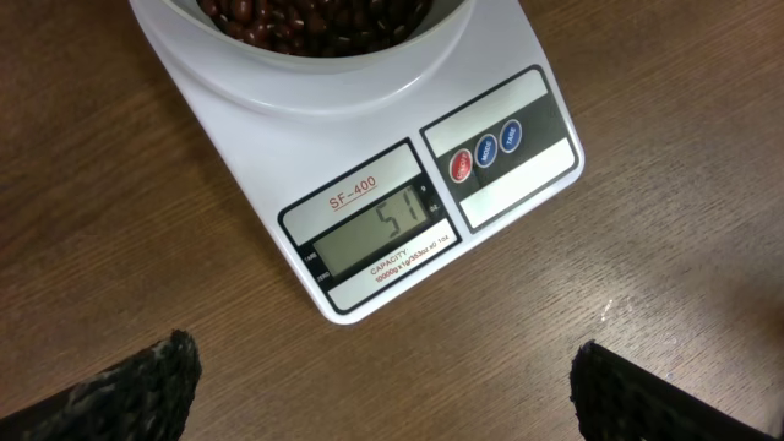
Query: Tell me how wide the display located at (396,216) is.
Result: 18 millimetres
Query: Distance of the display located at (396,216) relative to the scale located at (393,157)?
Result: 26 millimetres
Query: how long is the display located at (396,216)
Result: 51 millimetres
